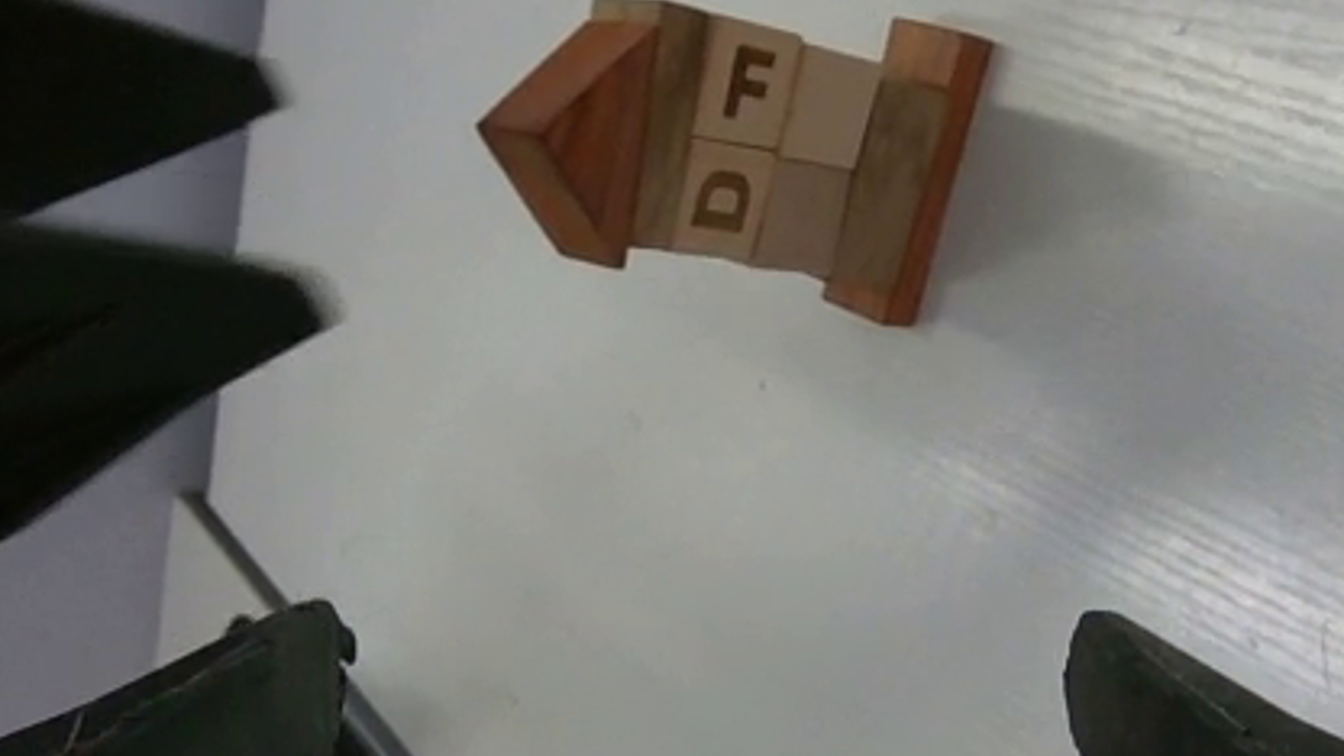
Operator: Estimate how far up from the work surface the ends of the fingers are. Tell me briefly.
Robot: I'd estimate 216 mm.
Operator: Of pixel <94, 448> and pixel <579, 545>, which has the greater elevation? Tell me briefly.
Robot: It's pixel <94, 448>.
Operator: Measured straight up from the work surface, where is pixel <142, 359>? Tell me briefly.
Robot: Its height is 239 mm.
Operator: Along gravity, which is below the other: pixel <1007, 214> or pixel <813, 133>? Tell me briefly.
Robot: Pixel <1007, 214> is lower.
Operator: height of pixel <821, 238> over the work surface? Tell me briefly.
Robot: Its height is 51 mm.
